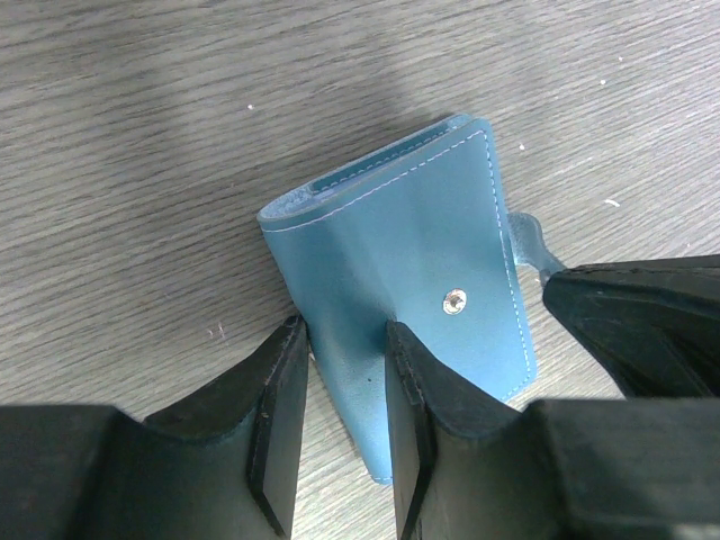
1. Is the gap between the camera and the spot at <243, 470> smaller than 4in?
yes
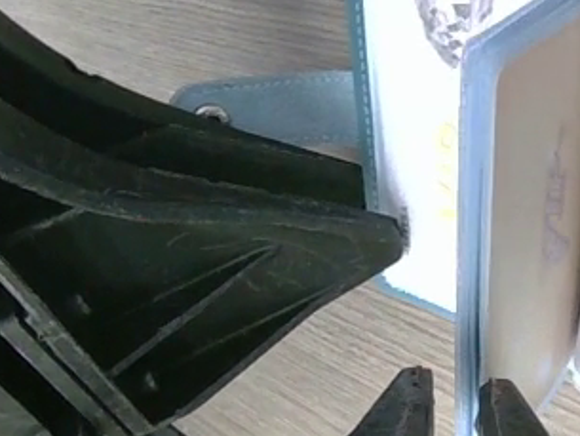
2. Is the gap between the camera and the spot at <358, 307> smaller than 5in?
no
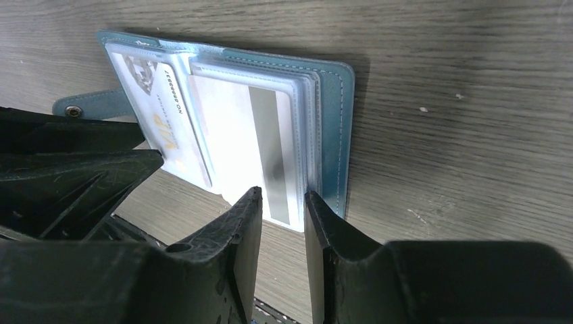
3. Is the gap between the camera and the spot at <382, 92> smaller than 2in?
no
